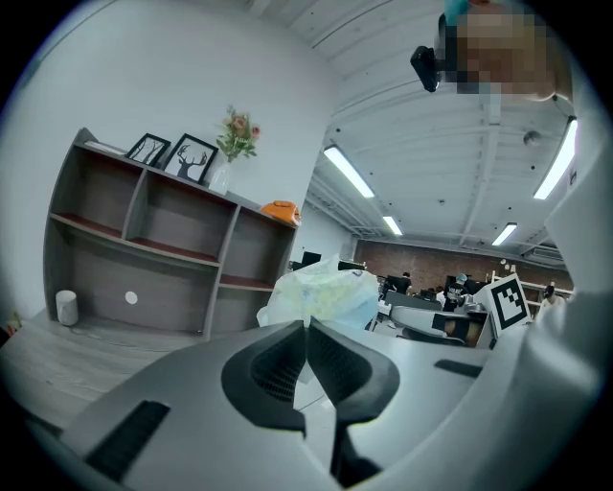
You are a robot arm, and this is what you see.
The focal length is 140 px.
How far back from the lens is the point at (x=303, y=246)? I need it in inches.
Looks like 171.3 inches.
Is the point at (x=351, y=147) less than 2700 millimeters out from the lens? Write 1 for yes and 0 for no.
1
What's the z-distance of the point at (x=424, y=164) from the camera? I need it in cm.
Approximately 167.8 centimeters.
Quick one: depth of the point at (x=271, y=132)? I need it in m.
0.607 meters or so.
